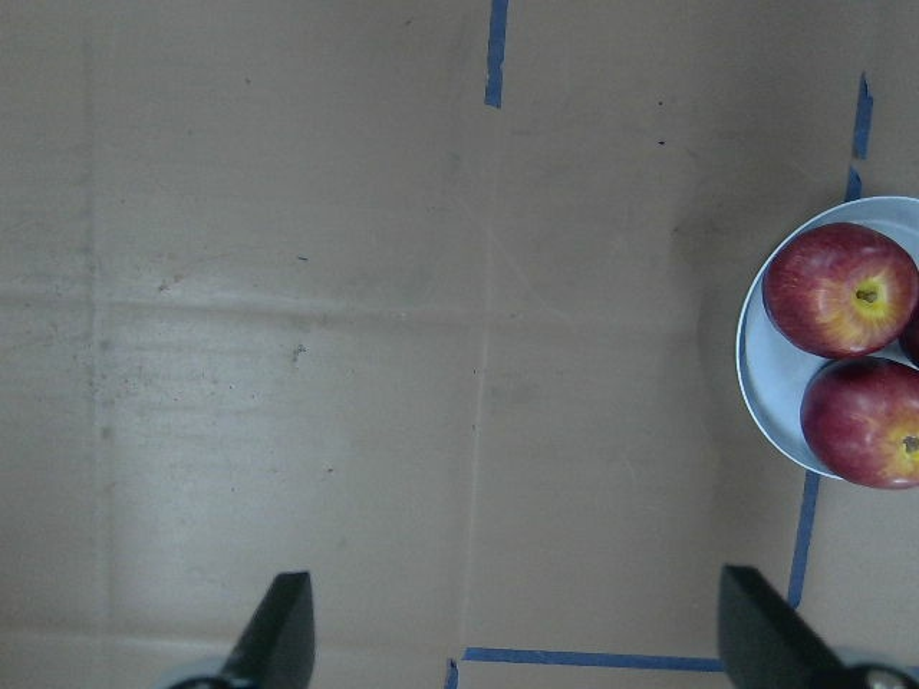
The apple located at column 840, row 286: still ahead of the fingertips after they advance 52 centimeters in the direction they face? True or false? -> false
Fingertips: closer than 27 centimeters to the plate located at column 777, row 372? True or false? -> false
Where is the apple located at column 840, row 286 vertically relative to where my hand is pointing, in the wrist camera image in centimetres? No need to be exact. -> 7 centimeters up
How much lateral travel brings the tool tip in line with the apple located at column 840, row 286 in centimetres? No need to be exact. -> 20 centimeters to the right
